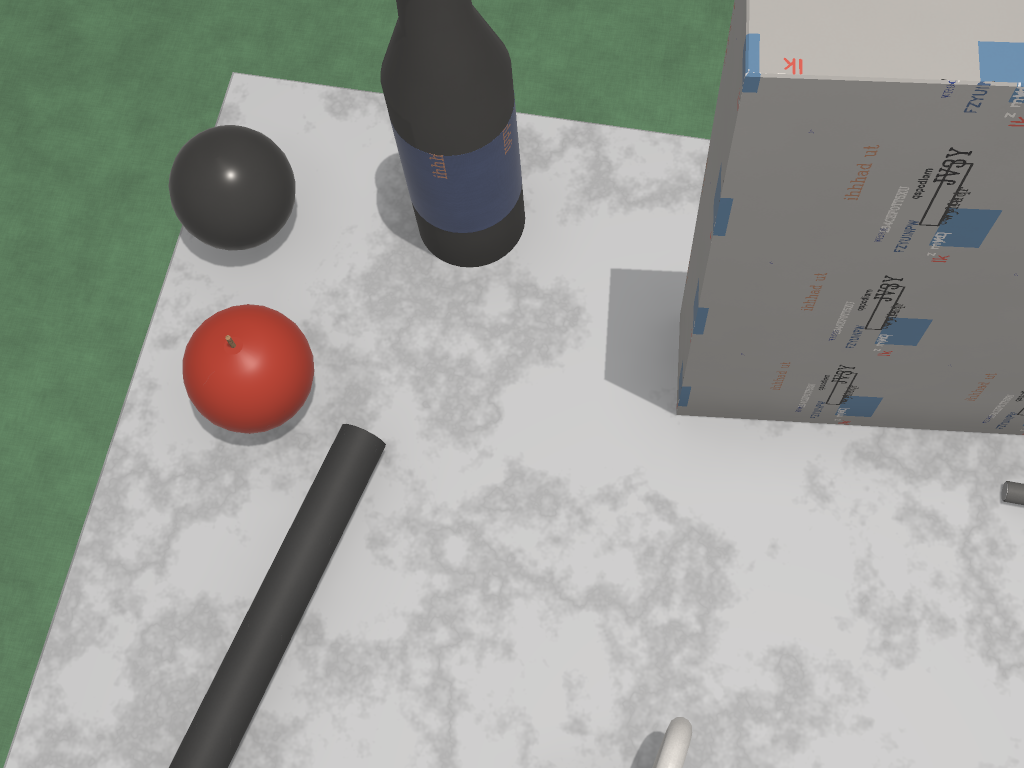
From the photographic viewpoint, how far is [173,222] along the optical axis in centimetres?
164.9

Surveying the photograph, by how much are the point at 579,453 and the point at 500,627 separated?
98 millimetres

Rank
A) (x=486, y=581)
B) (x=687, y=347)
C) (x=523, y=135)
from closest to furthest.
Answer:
(x=687, y=347), (x=486, y=581), (x=523, y=135)

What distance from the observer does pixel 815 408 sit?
62.0 cm

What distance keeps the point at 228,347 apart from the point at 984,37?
14.79 inches

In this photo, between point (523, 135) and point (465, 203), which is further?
point (523, 135)

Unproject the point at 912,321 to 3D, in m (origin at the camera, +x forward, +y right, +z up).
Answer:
(0.517, 0.166, 0.026)

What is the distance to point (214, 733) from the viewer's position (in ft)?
1.887

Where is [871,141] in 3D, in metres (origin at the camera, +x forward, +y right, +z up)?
(0.395, 0.114, 0.077)

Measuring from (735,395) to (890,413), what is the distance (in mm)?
79

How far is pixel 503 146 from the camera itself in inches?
23.25

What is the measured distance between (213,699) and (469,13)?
33.1cm

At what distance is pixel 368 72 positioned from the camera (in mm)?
1718

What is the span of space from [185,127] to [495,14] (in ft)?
1.497

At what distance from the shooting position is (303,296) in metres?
0.682

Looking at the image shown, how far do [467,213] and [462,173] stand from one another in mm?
39

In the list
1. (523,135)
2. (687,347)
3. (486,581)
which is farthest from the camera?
(523,135)

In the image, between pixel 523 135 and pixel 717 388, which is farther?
pixel 523 135

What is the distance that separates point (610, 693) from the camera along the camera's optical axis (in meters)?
0.597

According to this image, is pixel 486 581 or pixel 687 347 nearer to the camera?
pixel 687 347

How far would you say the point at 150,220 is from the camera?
5.419ft

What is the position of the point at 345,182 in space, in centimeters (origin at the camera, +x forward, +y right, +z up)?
(70.7, -9.4, 11.4)

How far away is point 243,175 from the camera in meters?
0.639
